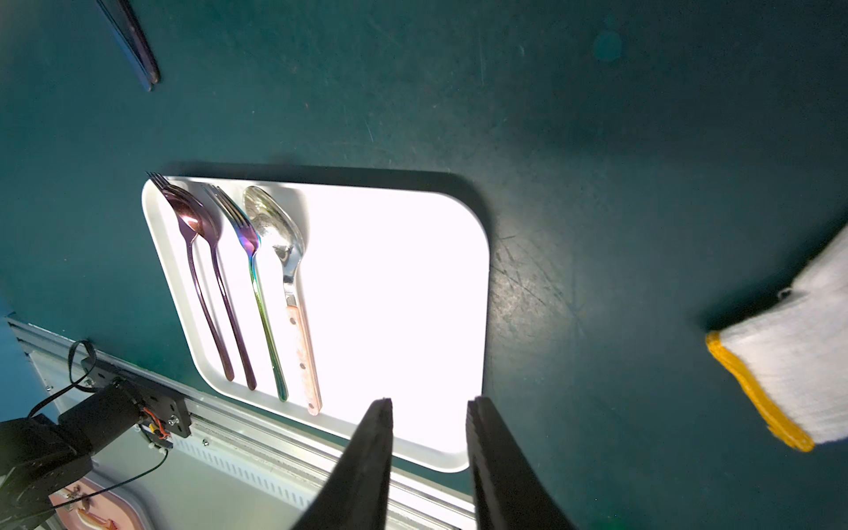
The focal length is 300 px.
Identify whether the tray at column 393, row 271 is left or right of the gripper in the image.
Left.
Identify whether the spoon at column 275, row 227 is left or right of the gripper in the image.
Left.
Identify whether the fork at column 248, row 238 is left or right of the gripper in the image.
Left.
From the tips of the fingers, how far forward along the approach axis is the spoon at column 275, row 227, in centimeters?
14.4 centimeters.
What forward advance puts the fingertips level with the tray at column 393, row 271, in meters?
0.125 meters.
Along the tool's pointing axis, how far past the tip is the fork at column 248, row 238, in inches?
6.4 inches.
